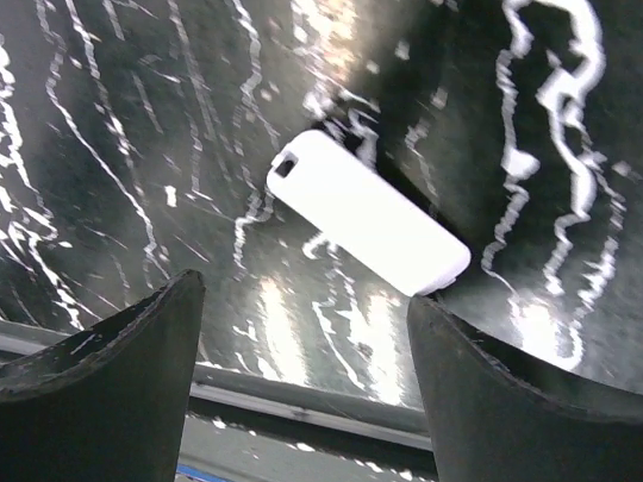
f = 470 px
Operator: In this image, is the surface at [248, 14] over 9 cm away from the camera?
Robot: Yes
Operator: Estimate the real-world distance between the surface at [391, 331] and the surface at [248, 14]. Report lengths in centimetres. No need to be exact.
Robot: Just about 11 cm.
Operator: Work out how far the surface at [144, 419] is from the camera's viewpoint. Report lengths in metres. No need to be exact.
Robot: The surface at [144, 419] sits about 0.09 m away.
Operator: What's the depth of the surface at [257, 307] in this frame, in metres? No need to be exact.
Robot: I'd estimate 0.18 m.
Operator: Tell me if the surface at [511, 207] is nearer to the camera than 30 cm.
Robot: Yes
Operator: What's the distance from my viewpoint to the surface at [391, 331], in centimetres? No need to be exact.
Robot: 16 cm, roughly.
